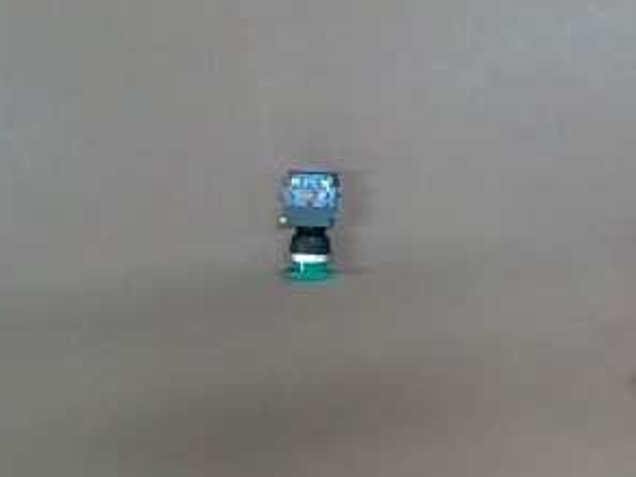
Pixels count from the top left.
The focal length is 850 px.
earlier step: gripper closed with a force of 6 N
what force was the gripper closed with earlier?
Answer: 6 N
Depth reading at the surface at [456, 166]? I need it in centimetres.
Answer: 61.9 cm
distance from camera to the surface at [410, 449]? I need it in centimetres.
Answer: 65.5 cm
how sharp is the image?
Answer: a bit blurry and low-res
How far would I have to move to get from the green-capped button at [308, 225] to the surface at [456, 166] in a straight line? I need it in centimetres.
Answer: 11.7 cm
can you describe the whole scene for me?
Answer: a single push-button switch lies near the middle of a plain greyish-brown surface, with its green cap pointing toward the bottom of the picture. its body is black and blue, with a pale band just above the cap. the rest of the surface is mostly empty, with some soft shadows.
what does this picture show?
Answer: a push-button switch with a green cap and a blue and black body lying on its side on a plain greyish-brown surface.
